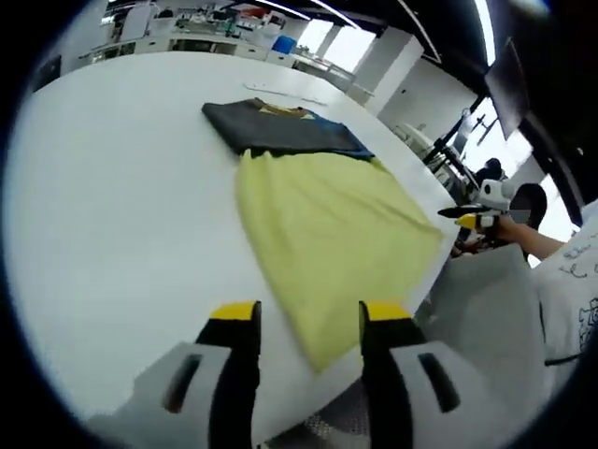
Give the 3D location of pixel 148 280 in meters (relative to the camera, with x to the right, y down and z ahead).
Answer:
(-0.119, 0.045, 0.106)

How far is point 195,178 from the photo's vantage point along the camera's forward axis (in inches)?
7.17

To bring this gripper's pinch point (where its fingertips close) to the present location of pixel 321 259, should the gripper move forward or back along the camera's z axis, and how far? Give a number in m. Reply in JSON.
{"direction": "forward", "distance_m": 0.063}

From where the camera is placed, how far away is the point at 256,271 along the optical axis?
156 millimetres

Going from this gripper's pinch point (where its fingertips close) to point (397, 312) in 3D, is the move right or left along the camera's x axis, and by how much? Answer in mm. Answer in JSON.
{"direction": "right", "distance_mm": 52}

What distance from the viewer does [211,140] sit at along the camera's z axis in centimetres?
22.8

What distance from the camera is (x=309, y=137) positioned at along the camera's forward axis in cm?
33.2

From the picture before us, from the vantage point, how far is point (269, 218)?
188 mm

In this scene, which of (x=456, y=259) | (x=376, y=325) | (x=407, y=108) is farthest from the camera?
(x=407, y=108)

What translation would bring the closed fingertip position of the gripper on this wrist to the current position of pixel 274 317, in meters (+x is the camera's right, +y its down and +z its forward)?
(-0.023, 0.025, 0.014)

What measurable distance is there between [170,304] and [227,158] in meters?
0.178

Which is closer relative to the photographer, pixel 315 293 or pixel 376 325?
pixel 376 325

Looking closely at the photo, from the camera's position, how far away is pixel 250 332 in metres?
0.080

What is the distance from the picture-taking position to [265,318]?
13.5cm

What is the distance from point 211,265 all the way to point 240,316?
66 millimetres

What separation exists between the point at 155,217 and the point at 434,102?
222.28 inches

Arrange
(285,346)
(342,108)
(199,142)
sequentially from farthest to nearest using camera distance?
(342,108) → (199,142) → (285,346)

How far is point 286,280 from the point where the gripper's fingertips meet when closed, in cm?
3.8

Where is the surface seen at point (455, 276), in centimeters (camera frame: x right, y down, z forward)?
(27.5, 10.5, 28.0)

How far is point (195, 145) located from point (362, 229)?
0.239 metres

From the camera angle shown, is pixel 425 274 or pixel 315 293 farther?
pixel 425 274

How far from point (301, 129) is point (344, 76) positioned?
278.7 centimetres

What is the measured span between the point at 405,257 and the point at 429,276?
2.62 inches

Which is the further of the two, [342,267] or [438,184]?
[438,184]

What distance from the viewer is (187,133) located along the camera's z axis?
0.216 meters

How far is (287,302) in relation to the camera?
14.9 cm

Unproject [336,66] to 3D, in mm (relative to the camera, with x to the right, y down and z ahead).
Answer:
(433, -2257, 2246)
